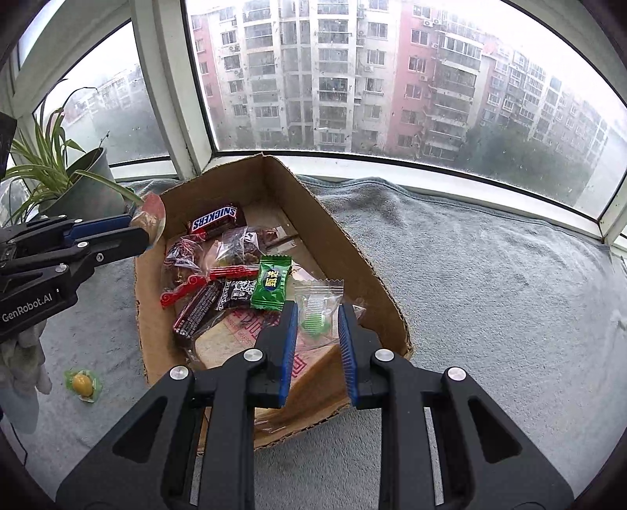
Operator: Range to the green candy @ 270,283? Answer in a sentence.
Robot: Looking through the camera, the green candy @ 270,283 is about 172 mm away.
Operator: Tell me the distance between the camera and the green sweet @ 315,314. Answer in a sentence.
Robot: The image puts the green sweet @ 315,314 at a depth of 145 mm.
Operator: I'd like to know which is nearer the camera: the grey blanket @ 489,283 or the surface at 423,129. Answer in a sentence.
Robot: When the grey blanket @ 489,283 and the surface at 423,129 are compared by distance to the camera, the closer is the grey blanket @ 489,283.
Operator: Let me know the depth of the surface at 120,174. Answer in a sentence.
Robot: The range from the camera to the surface at 120,174 is 375 mm.
Operator: So is the surface at 391,101 further from the camera than 380 mm, would you say? (Y/N)
Robot: N
Operator: distance camera the open cardboard box @ 352,251
Answer in a sentence.
Robot: From the lens, the open cardboard box @ 352,251 is about 179 mm away.
Operator: So how far away from us is the surface at 329,373 in this picture? Answer in a sentence.
Robot: The surface at 329,373 sits 164 mm from the camera.
Operator: Roughly how far is the green sweet @ 315,314 from the green candy @ 270,283 in the actual scene? Answer in a sentence.
Robot: Measured point to point, the green sweet @ 315,314 and the green candy @ 270,283 are 45 mm apart.
